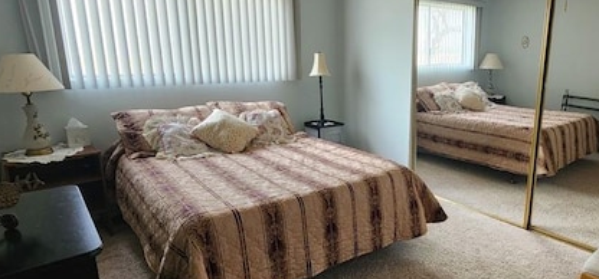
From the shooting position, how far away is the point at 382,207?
2.22 m

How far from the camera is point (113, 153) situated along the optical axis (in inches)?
125

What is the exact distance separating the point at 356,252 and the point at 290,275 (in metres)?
0.42

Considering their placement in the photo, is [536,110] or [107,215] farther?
[107,215]

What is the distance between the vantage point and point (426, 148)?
3.46 meters

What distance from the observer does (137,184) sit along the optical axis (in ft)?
8.10

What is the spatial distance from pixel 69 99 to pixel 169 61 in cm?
77

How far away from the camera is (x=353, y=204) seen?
6.98 ft

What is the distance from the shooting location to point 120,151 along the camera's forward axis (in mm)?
3083

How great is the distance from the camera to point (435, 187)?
134 inches

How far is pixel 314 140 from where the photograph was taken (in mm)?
3240

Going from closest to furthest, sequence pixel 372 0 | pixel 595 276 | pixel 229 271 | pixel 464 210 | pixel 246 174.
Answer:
pixel 595 276, pixel 229 271, pixel 246 174, pixel 464 210, pixel 372 0

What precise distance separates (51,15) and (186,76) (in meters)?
0.97

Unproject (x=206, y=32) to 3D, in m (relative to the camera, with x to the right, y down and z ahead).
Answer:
(-0.79, -0.95, 3.52)

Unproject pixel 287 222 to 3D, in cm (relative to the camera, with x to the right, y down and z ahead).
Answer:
(-5, 42, 194)

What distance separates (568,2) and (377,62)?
1.80 m

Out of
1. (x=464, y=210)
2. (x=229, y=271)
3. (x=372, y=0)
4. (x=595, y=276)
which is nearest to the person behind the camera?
(x=595, y=276)

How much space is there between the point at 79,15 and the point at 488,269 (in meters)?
3.35

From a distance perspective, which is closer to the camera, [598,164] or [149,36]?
[598,164]

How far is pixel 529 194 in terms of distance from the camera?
8.39ft

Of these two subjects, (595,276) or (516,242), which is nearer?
(595,276)

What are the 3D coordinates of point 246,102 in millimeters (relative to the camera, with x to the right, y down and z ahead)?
(-461, -343, 3666)

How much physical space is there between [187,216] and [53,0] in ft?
6.98
